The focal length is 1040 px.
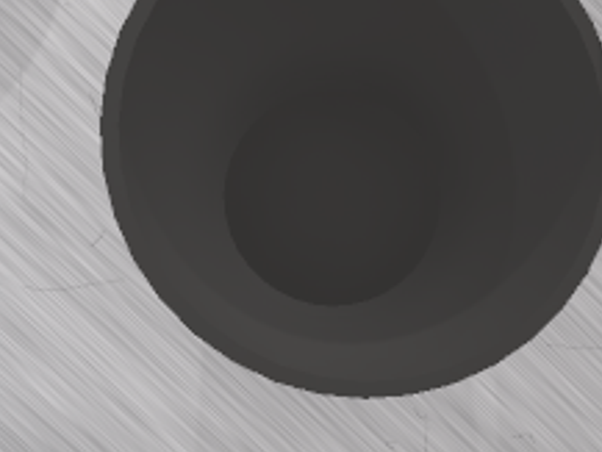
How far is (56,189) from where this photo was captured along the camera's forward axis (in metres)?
0.281

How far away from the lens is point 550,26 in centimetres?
19.3

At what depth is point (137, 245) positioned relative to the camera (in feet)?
0.586

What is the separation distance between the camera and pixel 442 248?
0.873ft

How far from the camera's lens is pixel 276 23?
0.231 m

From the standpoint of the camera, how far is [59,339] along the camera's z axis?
0.278m

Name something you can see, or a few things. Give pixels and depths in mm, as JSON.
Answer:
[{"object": "cup", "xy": [362, 137], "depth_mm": 281}]
